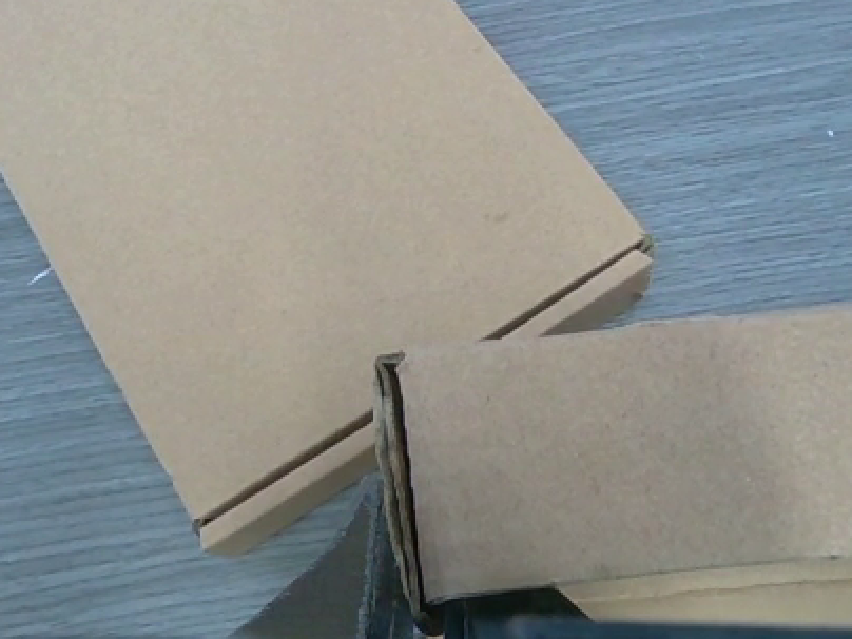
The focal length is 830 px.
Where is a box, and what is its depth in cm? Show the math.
Pixel: (281, 171)
Edge pixels: (56, 270), (481, 36)
Size in pixels = √((481 − 56)² + (270 − 36)²) = 485 px
Actual size ≈ 13.0 cm
Depth = focal length × actual size ÷ size in pixels = 830 × 13.0 ÷ 485 = 22.2 cm
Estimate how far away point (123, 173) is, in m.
0.220
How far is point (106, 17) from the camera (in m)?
0.236
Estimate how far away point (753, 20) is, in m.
0.261
